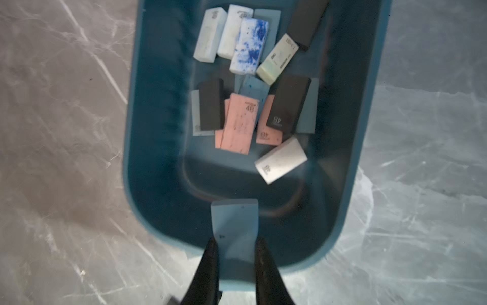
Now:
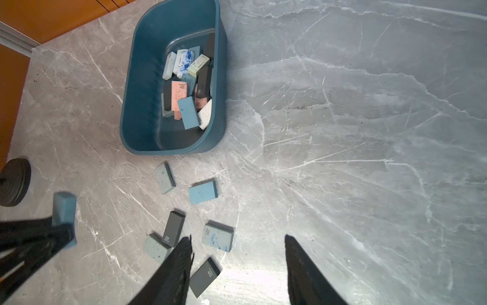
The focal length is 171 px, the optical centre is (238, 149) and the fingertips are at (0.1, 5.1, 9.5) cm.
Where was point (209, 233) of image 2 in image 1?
out of view
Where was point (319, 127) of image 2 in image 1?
[470, 235]
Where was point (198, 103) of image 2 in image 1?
[266, 135]
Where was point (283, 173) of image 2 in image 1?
[389, 283]
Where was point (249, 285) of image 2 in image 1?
out of view
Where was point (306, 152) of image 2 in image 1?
[435, 265]
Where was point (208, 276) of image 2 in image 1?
out of view
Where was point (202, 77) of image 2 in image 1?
[290, 97]
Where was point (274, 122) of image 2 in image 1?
[394, 202]
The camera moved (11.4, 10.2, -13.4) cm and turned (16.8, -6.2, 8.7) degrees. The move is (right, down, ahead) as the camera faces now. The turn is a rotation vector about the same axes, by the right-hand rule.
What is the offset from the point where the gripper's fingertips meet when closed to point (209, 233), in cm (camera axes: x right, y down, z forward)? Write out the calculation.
Same point in image 1: out of view, so can't triangulate
Estimated depth: about 25.0 cm
Right of the camera: about -4.1 cm
Down from the camera: about 11.5 cm
From the fingertips = (right, down, depth) - fingertips = (-4.1, 11.5, 25.0) - (0.1, 5.1, 9.5) = (-4.2, 6.4, 15.5) cm
Between the fingers? no
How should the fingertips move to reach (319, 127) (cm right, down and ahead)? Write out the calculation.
Same point in image 1: (470, 235)
Lens distortion: small
With the camera's turn undone = (470, 235) rotated by (-16.8, 6.2, -8.7) degrees = (617, 281)
Shift in x = 617 - 319 = 298 px
Pixels from centre = 617 - 238 = 379 px
Depth = (focal length * move right - pixels from centre * move ahead) / shift = (171 * 11.4 - 379 * (-13.4)) / 298 = (1949.4 - (-5078.6)) / 298 = 7028 / 298 = 23.6 cm
Right of the camera: about 11.3 cm
Down from the camera: about -2.7 cm
From the fingertips = (right, down, depth) - fingertips = (11.3, -2.7, 23.6) - (0.1, 5.1, 9.5) = (11.2, -7.8, 14.1) cm
Between the fingers? no
